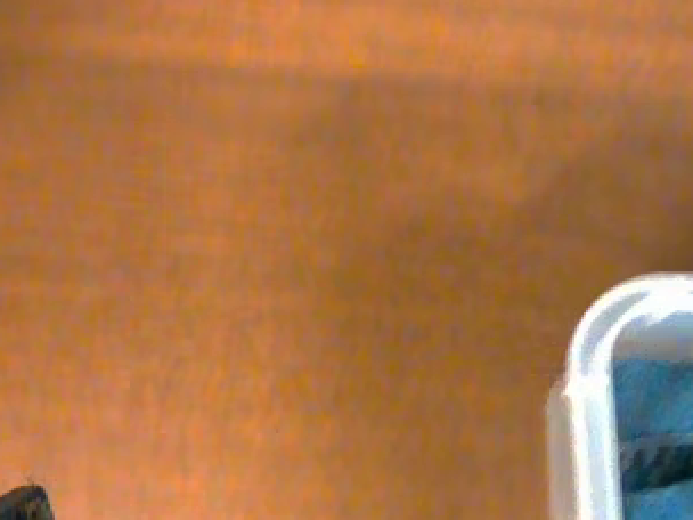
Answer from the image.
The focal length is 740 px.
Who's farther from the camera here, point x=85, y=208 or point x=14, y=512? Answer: point x=85, y=208
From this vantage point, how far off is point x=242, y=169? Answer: 37.8 cm
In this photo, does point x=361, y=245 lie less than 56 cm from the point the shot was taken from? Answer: yes
